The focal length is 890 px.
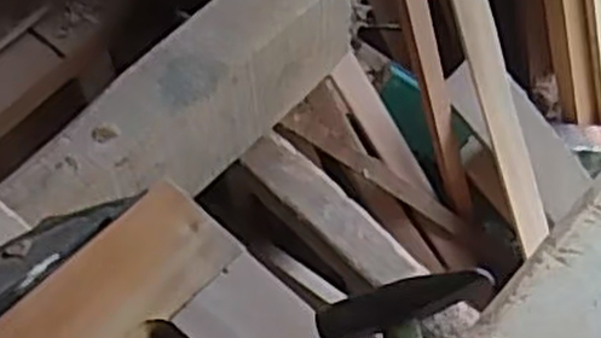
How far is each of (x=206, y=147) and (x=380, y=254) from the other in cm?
17.2

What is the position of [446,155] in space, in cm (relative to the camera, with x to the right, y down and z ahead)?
(18.2, -1.7, 110.1)

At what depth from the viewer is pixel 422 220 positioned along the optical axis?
3.747ft

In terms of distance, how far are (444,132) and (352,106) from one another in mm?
115

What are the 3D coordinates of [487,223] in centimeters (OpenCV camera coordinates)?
(28.0, 8.2, 131.1)

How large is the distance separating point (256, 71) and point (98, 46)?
170 millimetres

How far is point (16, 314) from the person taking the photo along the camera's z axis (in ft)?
1.719

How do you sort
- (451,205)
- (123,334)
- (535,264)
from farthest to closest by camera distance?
(451,205), (535,264), (123,334)

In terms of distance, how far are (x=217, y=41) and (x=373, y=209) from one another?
0.421 metres

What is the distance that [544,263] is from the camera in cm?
63.4

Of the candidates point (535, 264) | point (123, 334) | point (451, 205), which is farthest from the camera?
point (451, 205)

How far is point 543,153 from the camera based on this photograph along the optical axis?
42.33 inches

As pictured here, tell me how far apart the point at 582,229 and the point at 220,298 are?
28.1 cm

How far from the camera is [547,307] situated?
61.8cm

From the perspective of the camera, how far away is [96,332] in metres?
0.526

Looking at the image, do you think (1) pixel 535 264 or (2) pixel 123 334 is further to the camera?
(1) pixel 535 264

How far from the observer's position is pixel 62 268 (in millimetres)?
540

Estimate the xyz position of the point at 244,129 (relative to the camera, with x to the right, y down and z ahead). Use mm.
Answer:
(-48, -34, 790)

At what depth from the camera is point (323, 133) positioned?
950 millimetres

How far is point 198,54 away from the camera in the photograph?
712 mm

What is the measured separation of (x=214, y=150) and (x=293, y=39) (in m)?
0.116

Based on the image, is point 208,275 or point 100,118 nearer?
point 208,275

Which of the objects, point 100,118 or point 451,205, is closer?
point 100,118
